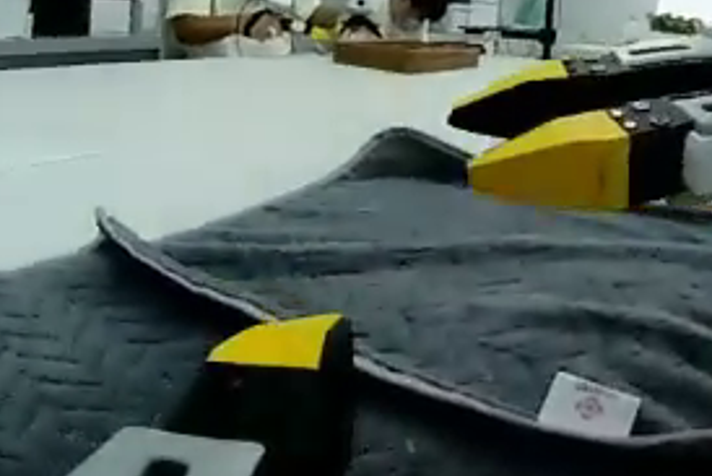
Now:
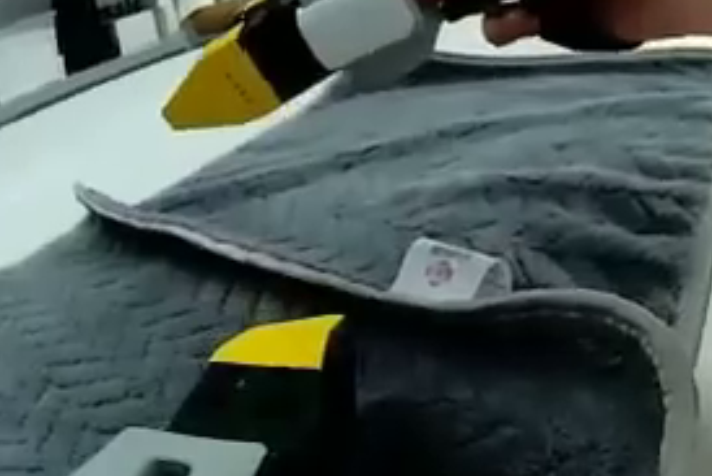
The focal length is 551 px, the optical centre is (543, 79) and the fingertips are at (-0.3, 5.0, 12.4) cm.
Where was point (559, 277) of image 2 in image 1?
[668, 414]
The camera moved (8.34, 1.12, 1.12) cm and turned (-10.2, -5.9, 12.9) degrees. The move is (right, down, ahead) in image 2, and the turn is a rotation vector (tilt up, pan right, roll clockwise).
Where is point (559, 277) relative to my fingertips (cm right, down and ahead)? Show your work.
Match in image 1: (668, 414)
Lens distortion: too large to triangulate
Depth ≈ 18.1 cm
Right of the camera ≈ 0.6 cm
Down from the camera ≈ 6.8 cm
From the fingertips = (right, down, depth) - fingertips = (0.6, 6.8, 18.1) - (-0.3, 5.0, 12.4) = (0.9, 1.8, 5.7) cm
Would closing now pinch that exact spot? no
